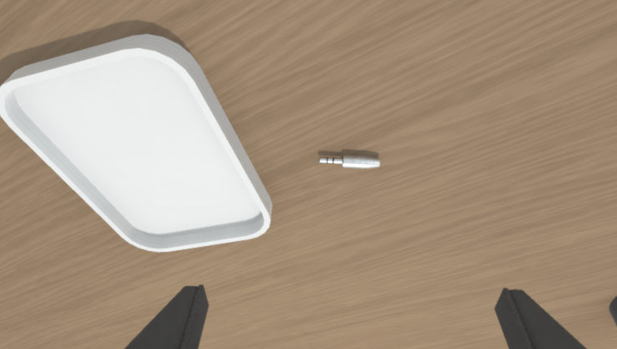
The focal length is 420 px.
The vector from the tray at (140, 142) to the plug at (352, 161) has a length of 12.2 cm.
The distance of the point at (190, 138) from the point at (79, 270) is about 19.4 cm.
The point at (170, 263) lies at roughly 33.8 cm from the camera.
In this image, the depth of the plug at (352, 161) is roughly 24.2 cm.
Checking the point at (190, 138) against the point at (437, 299), the one with less depth is the point at (190, 138).
The vector from the point at (124, 36) to the point at (170, 263) has a length of 19.7 cm.
The 3D distance between the point at (177, 199) and the point at (410, 180) comes to 15.1 cm.
The tray at (140, 142) sits 24.2 cm from the camera.
